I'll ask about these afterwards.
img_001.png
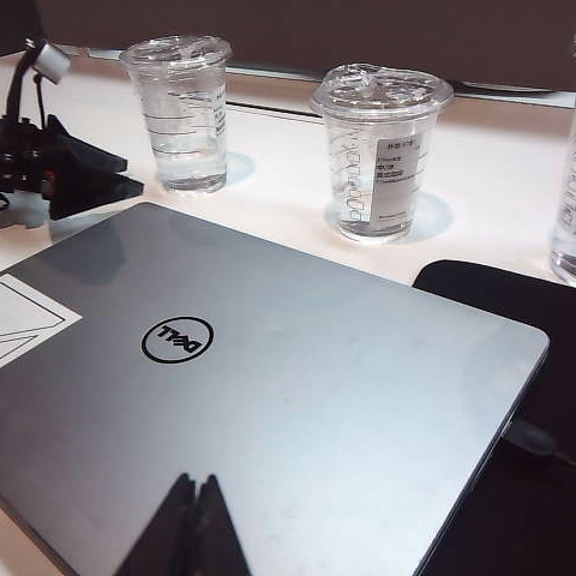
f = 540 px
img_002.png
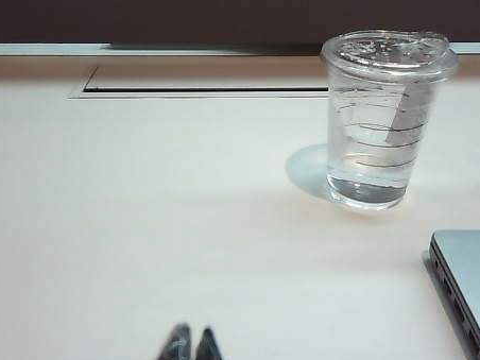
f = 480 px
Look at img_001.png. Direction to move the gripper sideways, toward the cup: right.
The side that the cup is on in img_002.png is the right.
